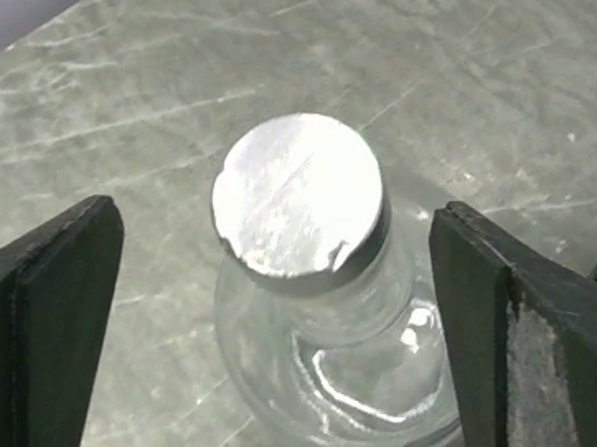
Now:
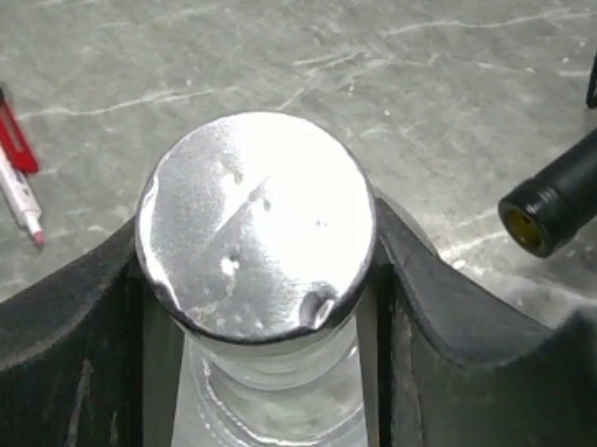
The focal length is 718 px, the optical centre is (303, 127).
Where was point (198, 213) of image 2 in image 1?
moved
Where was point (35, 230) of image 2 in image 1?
out of view
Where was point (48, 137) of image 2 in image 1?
out of view
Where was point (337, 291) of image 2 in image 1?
moved
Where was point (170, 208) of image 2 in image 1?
moved
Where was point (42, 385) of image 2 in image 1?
on the gripper
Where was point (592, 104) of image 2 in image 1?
hidden
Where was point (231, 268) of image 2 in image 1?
moved
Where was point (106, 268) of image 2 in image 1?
on the gripper
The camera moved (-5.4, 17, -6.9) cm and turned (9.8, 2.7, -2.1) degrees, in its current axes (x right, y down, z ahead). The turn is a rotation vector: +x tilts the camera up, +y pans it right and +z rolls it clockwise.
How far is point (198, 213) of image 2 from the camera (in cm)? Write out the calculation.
Match in image 1: it moved, so can't triangulate
Estimated depth ≈ 9.9 cm
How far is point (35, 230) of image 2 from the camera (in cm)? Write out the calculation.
Match in image 1: out of view, so can't triangulate
Estimated depth ≈ 37.3 cm
